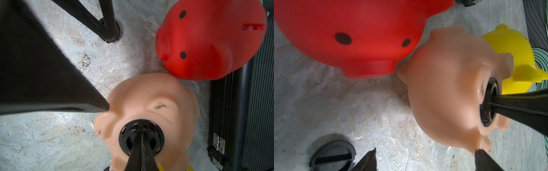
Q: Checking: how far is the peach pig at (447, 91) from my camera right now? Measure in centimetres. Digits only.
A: 10.7
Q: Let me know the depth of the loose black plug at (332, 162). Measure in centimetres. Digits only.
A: 12.8
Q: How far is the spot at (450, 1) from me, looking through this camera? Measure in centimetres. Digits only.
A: 7.6
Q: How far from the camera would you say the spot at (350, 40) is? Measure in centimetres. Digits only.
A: 7.9
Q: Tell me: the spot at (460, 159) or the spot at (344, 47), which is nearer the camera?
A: spot at (344, 47)
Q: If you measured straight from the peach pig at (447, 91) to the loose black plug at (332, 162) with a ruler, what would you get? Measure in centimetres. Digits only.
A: 12.1
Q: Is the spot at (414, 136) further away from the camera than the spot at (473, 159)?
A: No
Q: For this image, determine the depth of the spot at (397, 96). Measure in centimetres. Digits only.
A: 17.0
